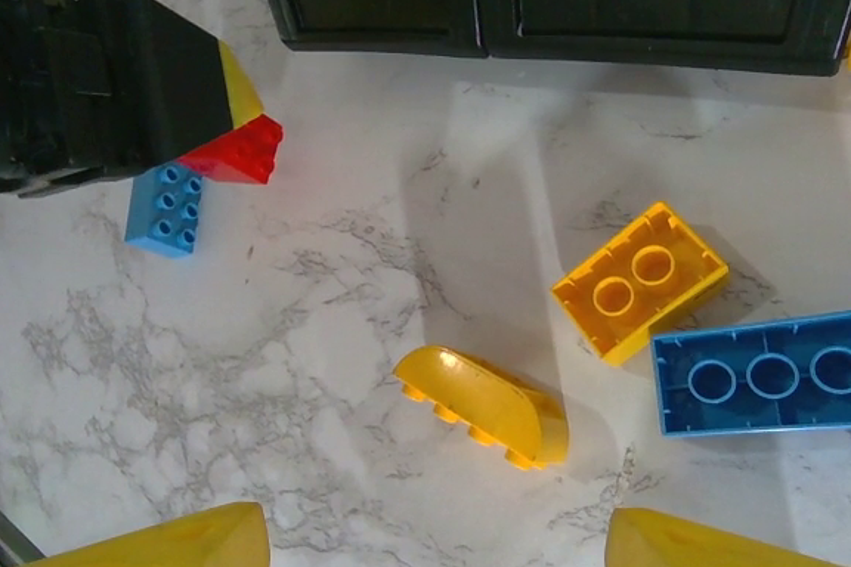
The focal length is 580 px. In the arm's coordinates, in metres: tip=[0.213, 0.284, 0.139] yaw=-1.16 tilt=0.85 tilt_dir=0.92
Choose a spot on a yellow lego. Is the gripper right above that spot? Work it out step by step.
Yellow lego: pixel (656, 270)
Going straight down, the gripper lands at: (620, 507)
Error right in the image ≈ 0.023 m
Error up in the image ≈ 0.075 m
Image right, in the arm's axes = (cos(yaw), sin(yaw)) = (cos(-1.16), sin(-1.16)) = (0.399, -0.917)
Image up, in the arm's axes = (-sin(yaw), cos(yaw)) = (0.917, 0.399)
Move = error right · image right + error up · image up = 0.023 · (0.399, -0.917) + 0.075 · (0.917, 0.399) = (0.078, 0.009) m
Goal = tip + move = (0.213, 0.284) + (0.078, 0.009) = (0.291, 0.293) m
Distance to move = √(0.078² + 0.009²) = 0.079 m
Lined up (within 0.02 m)? 0.079 ≥ 0.02, so no
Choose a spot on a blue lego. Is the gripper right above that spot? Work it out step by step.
Blue lego: pixel (826, 369)
Going straight down, the gripper lands at: (620, 507)
Error right in the image ≈ 0.065 m
Error up in the image ≈ 0.039 m
Image right, in the arm's axes = (cos(yaw), sin(yaw)) = (cos(-1.16), sin(-1.16)) = (0.399, -0.917)
Image up, in the arm's axes = (-sin(yaw), cos(yaw)) = (0.917, 0.399)
Move = error right · image right + error up · image up = 0.065 · (0.399, -0.917) + 0.039 · (0.917, 0.399) = (0.062, -0.044) m
Goal = tip + move = (0.213, 0.284) + (0.062, -0.044) = (0.275, 0.240) m
Distance to move = √(0.062² + (-0.044)²) = 0.076 m
Lined up (within 0.02 m)? 0.076 ≥ 0.02, so no
